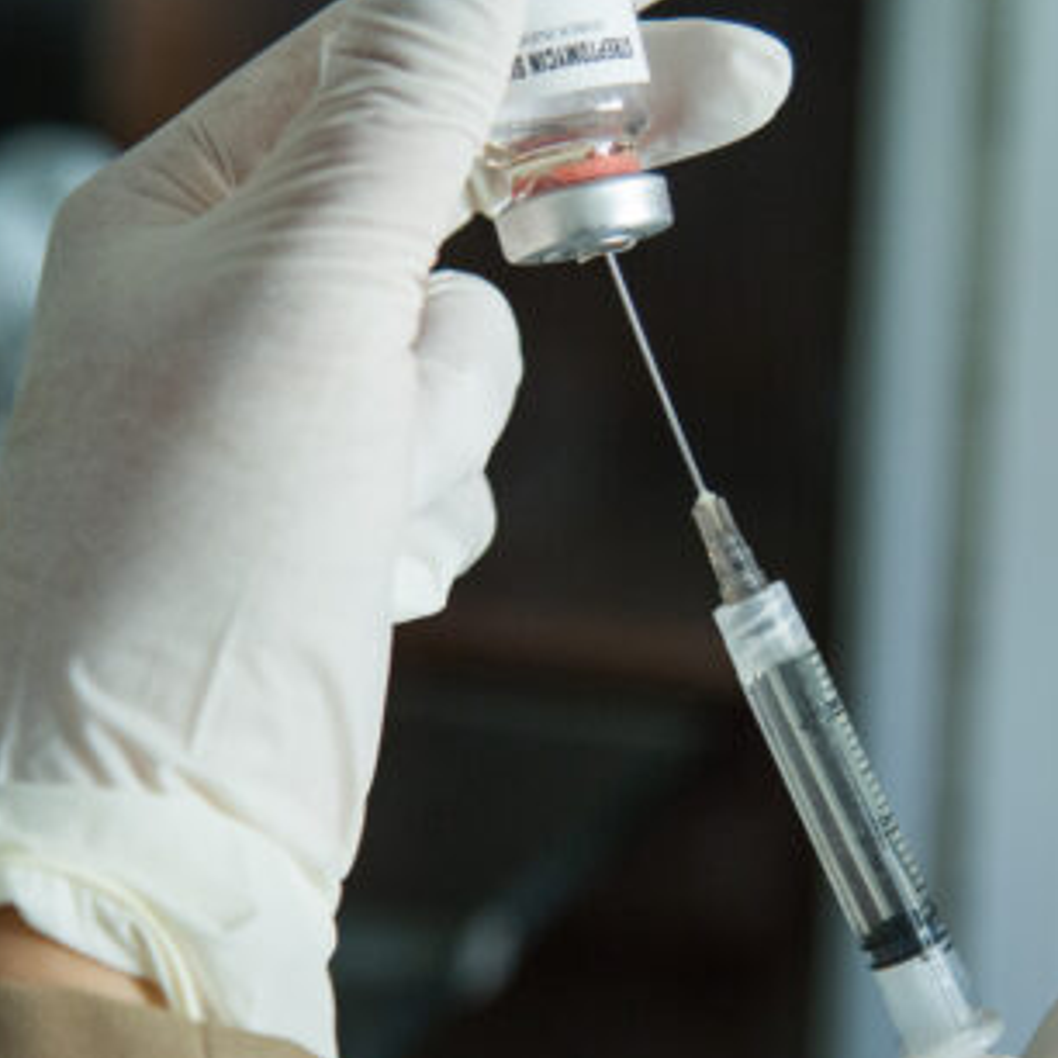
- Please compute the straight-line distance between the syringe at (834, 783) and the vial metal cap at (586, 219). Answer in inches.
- 3.0 in
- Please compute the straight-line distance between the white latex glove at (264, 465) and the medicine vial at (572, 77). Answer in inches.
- 2.5 in
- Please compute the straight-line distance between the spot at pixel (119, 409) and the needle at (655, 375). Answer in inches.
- 2.4 in
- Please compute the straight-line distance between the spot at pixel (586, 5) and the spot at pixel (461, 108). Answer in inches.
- 0.9 in
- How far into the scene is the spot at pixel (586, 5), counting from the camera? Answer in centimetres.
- 43.9 cm
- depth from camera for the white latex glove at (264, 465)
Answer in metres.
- 0.413 m
